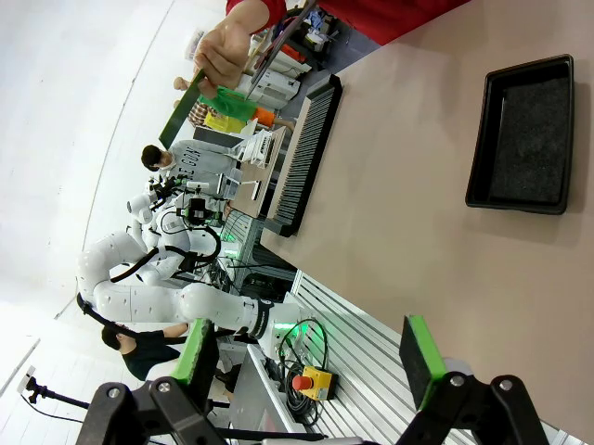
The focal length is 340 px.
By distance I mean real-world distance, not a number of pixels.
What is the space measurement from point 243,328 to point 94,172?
15.580 feet

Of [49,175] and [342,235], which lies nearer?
[342,235]

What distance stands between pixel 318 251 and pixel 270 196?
1.299 metres

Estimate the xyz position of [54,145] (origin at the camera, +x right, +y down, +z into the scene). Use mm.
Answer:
(-3802, -1315, 4109)

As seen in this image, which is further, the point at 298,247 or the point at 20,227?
the point at 20,227

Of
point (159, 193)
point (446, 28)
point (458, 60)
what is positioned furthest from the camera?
point (159, 193)

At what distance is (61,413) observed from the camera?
88.11 inches

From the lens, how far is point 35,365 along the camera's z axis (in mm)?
2581

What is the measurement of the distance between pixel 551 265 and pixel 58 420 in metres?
3.531

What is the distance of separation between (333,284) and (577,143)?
0.501 metres

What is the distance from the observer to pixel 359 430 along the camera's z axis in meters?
0.651

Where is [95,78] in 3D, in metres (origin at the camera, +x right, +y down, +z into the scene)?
(-3.167, -2.358, 4.156)

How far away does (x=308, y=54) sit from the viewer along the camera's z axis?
3.470 metres

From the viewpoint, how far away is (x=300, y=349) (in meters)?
0.995

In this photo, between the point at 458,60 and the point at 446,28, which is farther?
the point at 446,28

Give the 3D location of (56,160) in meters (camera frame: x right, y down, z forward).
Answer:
(-3.780, -1.071, 4.176)

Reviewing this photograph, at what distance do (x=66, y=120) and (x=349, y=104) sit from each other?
516.7cm

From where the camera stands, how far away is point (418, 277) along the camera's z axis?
44.8 cm

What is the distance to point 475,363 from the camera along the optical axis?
31.4 centimetres

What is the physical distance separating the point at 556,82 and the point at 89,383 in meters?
3.974

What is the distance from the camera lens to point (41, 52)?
3.644 meters

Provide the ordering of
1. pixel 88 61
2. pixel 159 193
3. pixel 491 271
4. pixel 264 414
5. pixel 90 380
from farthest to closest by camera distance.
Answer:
pixel 88 61, pixel 90 380, pixel 159 193, pixel 264 414, pixel 491 271

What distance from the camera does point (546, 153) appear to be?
0.286 metres
